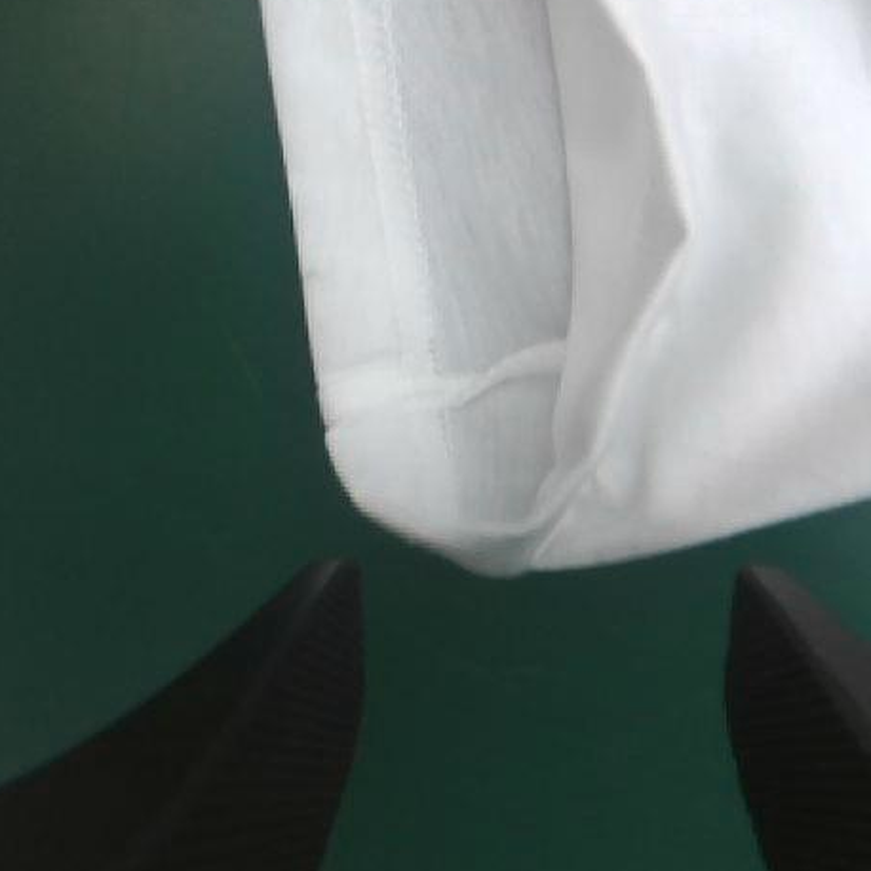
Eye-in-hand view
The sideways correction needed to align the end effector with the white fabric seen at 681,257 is 0.020 m right.
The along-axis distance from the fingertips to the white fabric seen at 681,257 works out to 0.031 m.
